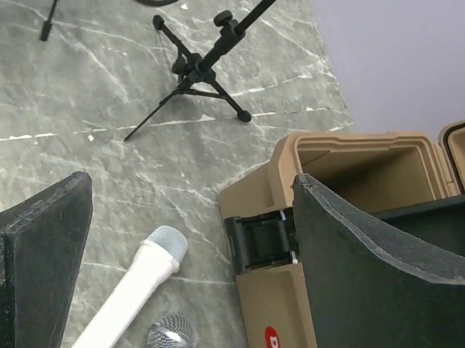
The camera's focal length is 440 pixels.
Measuring sideways from the white microphone located at (161, 251), which edge of the frame, right or left, could a ruler reach only in the longest distance?
right

Which is nearer to bumping into the bottom border of the picture: the white microphone located at (161, 251) or the black microphone located at (170, 345)?
the black microphone

After applying np.flipud to the image, which would appear higher, the black microphone located at (170, 345) or the white microphone located at (161, 251)?
the black microphone

